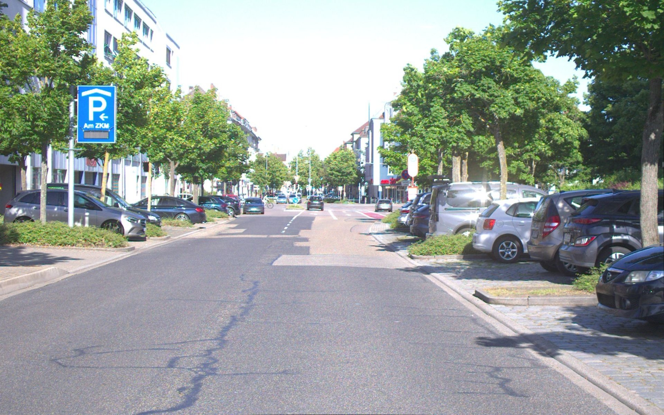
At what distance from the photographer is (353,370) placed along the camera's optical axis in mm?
10132

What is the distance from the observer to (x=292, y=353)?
1127cm

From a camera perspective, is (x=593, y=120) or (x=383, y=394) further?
(x=593, y=120)

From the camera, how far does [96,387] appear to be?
905 cm

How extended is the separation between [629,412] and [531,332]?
484cm

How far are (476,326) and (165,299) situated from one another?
494cm

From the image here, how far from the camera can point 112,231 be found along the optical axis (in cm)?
3176

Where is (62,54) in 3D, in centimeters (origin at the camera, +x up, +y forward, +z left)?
(394, 3157, 713)

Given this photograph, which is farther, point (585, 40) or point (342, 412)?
point (585, 40)

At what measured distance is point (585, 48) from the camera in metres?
16.6

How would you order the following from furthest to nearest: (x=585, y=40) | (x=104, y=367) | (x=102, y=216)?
1. (x=102, y=216)
2. (x=585, y=40)
3. (x=104, y=367)

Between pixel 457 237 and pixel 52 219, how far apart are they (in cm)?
1385

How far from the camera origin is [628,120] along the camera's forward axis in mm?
77097

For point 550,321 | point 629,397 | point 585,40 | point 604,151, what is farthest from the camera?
point 604,151

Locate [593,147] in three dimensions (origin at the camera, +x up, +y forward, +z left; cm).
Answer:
(351, 7496, -1667)

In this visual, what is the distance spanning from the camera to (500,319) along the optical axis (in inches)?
597

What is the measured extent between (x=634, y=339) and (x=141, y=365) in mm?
5468

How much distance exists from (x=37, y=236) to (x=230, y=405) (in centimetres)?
2356

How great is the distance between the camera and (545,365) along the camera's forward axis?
10965 mm

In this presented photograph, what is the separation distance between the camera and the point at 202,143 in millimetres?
62849

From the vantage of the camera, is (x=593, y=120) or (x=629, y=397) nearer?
(x=629, y=397)

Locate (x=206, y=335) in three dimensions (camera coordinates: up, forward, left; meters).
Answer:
(-1.38, 12.42, 1.29)

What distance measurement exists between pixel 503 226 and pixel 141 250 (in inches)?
403
